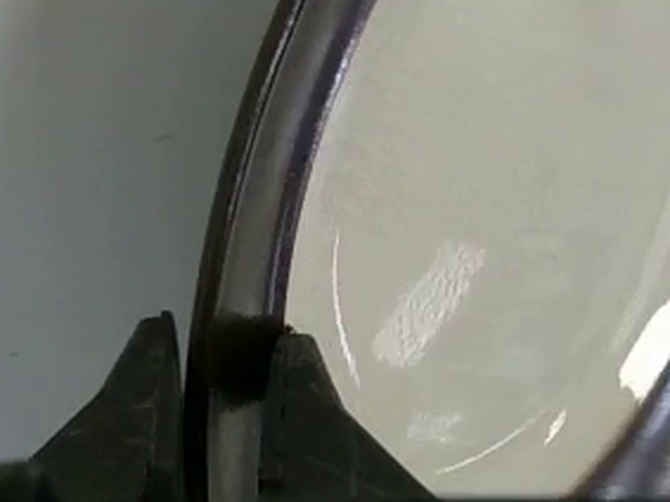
Question: Which is nearer in depth, pixel column 43, row 1 or pixel column 550, row 107?
Answer: Pixel column 43, row 1 is nearer.

Question: Find the depth of pixel column 13, row 3.
Answer: About 17.2 centimetres.

Question: Let me check the distance from pixel column 145, row 301 to pixel column 550, row 107.
Answer: The distance is about 10.8 centimetres.

Question: Depth to pixel column 48, row 240, please.
Answer: 19.2 centimetres.

Question: Depth to pixel column 327, row 488, please.
Answer: Looks like 8.4 centimetres.

Question: Let me know the depth of pixel column 413, row 453.
Answer: Its depth is about 24.0 centimetres.

Question: How far is pixel column 413, row 453 from pixel column 48, row 240?
Answer: 10.8 centimetres

